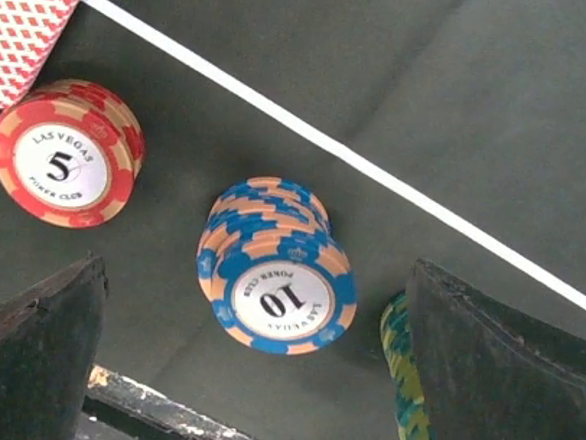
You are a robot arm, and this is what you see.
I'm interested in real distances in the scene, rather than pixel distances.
Give me the direct distance from point (18, 381) to point (134, 74). No need to be exact. Tell me briefly. -> It's about 95 millimeters.
Camera-to-point (113, 367) range? No need to be exact. Tell me briefly. -> Its depth is about 224 millimeters.
How far is point (185, 139) from me, looking through this camera? No need to be exact. Tell me briefly. -> Point (185, 139) sits about 170 millimeters away.
